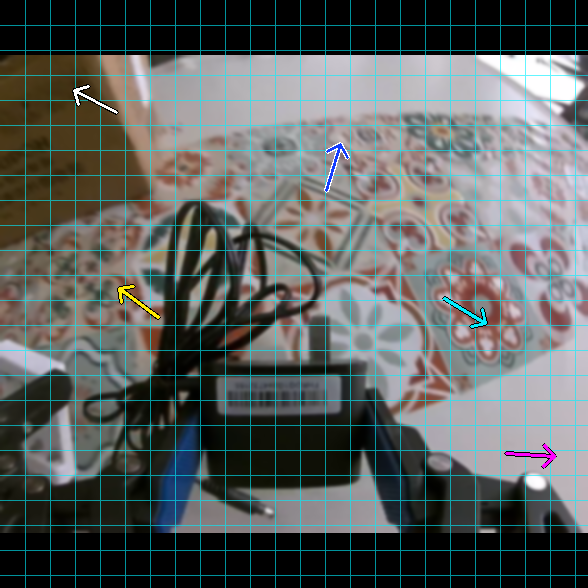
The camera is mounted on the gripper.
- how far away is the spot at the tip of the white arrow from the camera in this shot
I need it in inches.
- 6.3 inches
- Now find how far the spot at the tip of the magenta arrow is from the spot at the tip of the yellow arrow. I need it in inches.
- 12.6 inches
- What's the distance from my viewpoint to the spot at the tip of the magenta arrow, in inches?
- 6.1 inches
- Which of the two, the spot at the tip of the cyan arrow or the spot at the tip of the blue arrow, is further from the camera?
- the spot at the tip of the blue arrow
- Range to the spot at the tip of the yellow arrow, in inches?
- 8.6 inches
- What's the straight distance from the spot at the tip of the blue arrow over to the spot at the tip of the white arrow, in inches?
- 9.2 inches
